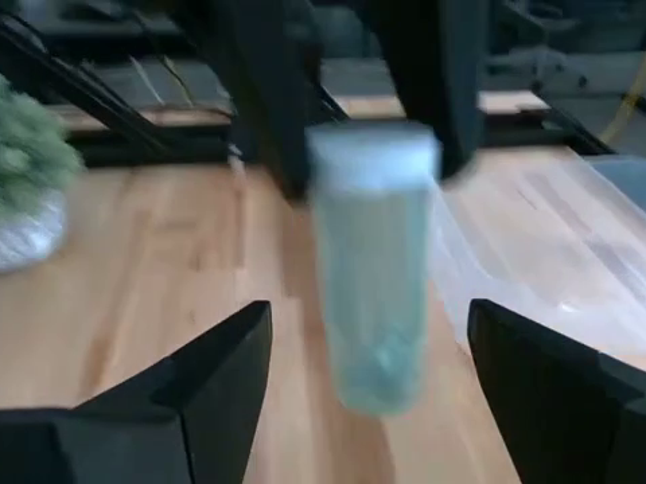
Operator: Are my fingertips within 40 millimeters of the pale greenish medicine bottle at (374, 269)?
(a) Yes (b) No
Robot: (a) Yes
